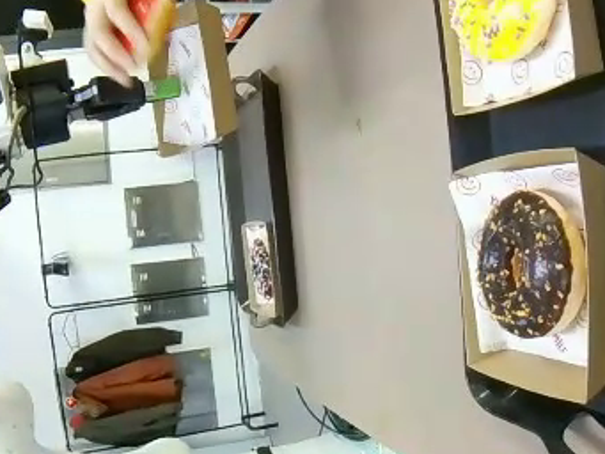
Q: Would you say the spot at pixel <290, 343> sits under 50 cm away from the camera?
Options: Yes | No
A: No
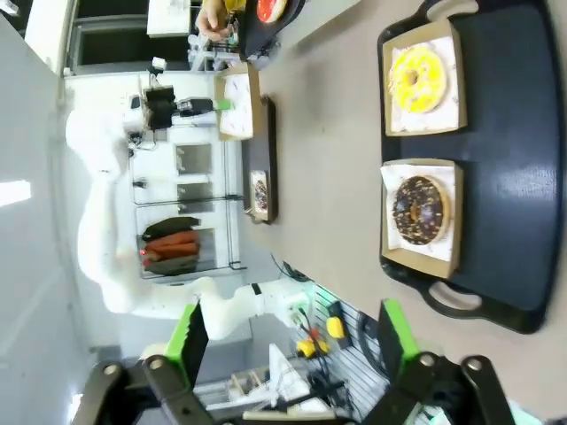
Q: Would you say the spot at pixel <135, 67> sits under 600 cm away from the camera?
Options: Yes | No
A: Yes
